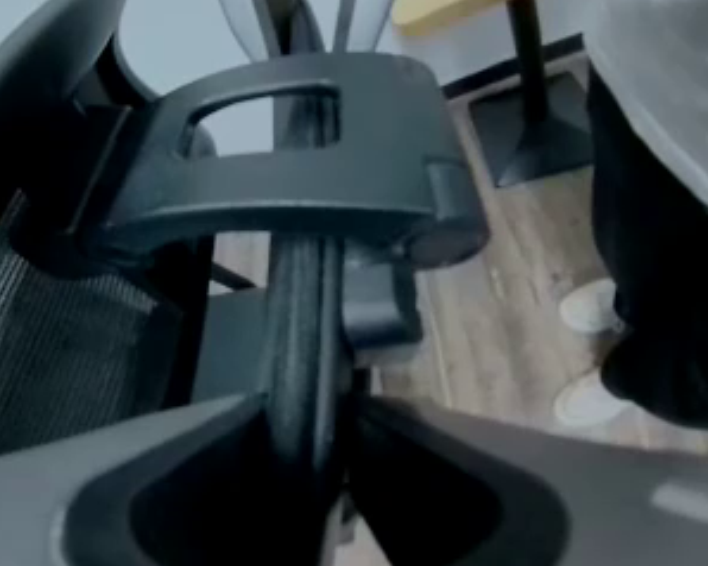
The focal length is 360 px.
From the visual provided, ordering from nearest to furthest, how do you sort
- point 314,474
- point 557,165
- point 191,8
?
point 314,474 < point 191,8 < point 557,165

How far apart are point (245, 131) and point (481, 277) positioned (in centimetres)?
105.9

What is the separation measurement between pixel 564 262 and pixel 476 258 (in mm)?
259

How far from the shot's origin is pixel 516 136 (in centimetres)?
117.7

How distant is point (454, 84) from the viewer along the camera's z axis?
1.32 m

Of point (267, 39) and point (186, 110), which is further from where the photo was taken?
point (267, 39)

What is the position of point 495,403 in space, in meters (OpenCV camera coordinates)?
(0.386, 0.329, 0.972)

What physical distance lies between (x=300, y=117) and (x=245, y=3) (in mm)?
80

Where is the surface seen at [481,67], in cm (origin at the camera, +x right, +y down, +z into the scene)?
(54.3, -83.9, 127.7)

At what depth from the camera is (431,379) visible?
1.07 m

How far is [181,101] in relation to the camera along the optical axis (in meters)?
0.11

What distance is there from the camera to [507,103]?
4.051 ft

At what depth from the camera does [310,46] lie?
0.494 feet

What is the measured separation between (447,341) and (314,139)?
1.03 m

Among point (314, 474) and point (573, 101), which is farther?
point (573, 101)

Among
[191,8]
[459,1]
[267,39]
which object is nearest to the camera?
[267,39]

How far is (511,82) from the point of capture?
128.0 cm

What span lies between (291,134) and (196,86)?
4.3 centimetres

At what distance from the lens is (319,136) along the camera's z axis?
0.12 m

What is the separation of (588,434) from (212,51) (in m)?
1.59

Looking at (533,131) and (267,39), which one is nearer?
(267,39)

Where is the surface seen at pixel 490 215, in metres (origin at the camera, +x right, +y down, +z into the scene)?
(0.451, -0.212, 1.155)

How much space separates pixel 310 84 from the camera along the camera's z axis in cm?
11.1
